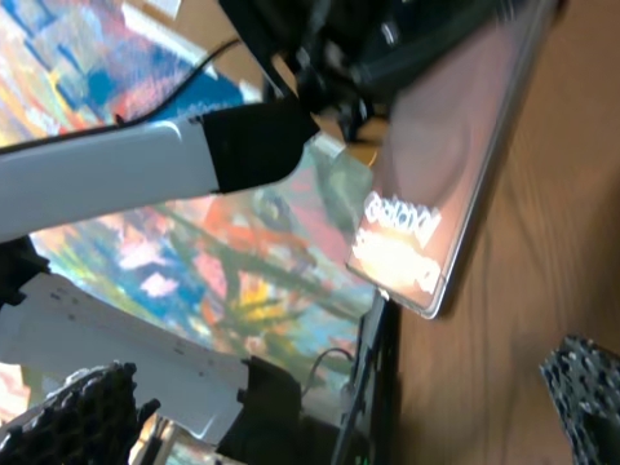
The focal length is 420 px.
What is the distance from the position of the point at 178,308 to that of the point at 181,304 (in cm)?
2.6

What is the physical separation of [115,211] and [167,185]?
4.0cm

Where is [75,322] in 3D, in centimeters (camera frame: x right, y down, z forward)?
(-17.9, 6.9, 32.7)

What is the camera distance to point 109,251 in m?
1.266

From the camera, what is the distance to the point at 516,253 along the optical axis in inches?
15.73

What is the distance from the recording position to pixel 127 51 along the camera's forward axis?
80.7cm

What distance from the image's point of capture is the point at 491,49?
0.147m

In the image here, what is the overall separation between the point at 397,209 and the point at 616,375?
0.377ft

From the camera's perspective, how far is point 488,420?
13.08 inches

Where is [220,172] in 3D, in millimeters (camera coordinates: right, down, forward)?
(-60, -40, 283)

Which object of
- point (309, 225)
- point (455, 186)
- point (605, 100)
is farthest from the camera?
point (309, 225)

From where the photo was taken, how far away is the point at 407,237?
0.559ft

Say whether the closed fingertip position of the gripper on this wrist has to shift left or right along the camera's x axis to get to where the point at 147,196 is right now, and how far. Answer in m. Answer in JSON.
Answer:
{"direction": "left", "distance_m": 0.111}

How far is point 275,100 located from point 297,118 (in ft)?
0.065

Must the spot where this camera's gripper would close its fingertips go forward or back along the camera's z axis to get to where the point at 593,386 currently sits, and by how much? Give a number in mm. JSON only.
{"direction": "back", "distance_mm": 18}

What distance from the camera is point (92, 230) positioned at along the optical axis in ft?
3.983

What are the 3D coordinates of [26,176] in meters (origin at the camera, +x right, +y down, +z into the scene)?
(-0.177, -0.035, 0.268)

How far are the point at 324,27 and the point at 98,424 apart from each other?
191 millimetres

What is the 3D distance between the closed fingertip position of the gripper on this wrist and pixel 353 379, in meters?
0.431

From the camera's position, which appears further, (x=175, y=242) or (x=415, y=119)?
(x=175, y=242)

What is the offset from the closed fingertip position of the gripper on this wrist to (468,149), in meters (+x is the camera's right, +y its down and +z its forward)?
(0.053, -0.064, 0.052)

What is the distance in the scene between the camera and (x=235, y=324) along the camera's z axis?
139.6 centimetres

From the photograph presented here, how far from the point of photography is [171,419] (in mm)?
338

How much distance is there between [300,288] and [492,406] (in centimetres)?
88.2

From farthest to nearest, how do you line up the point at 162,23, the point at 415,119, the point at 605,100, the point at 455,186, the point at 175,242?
the point at 175,242 → the point at 162,23 → the point at 605,100 → the point at 415,119 → the point at 455,186

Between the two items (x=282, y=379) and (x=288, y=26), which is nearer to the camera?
(x=288, y=26)

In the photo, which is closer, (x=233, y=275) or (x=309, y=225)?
(x=309, y=225)
